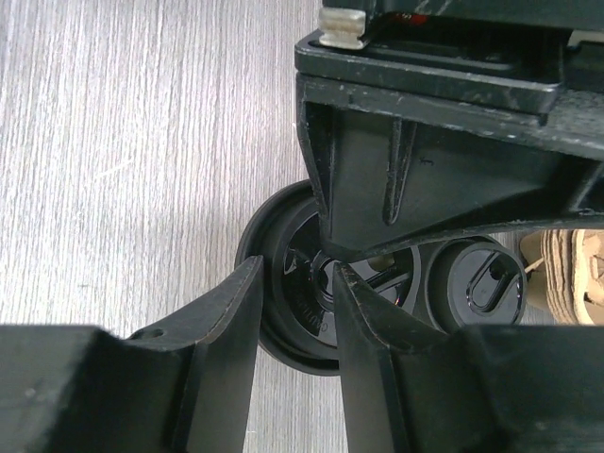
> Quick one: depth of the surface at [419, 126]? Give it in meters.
About 0.086m.
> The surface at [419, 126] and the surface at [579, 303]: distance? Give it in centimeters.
About 24.6cm.
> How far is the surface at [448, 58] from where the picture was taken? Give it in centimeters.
About 6.9cm.
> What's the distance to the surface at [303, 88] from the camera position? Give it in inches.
About 3.1in.
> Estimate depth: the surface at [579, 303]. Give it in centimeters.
About 25.3cm.
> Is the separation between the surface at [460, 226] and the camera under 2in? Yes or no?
No.
